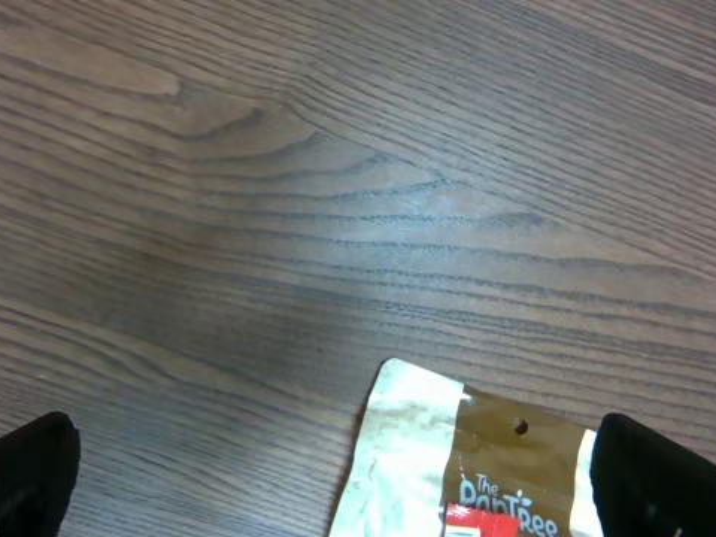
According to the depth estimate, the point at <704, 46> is 25.3 cm from the camera.
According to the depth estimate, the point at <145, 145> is 21.9 cm from the camera.
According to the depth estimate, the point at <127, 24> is 21.4 cm from the camera.
